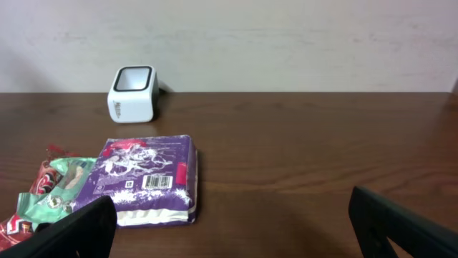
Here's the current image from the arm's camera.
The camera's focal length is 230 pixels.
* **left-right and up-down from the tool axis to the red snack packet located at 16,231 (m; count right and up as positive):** -0.22, -0.12
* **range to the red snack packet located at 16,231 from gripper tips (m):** 0.27
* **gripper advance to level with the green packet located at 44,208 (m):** 0.12
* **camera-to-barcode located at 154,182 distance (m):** 0.25
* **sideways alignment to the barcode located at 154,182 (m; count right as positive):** -0.08
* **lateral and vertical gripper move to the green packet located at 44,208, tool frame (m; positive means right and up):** -0.20, -0.11
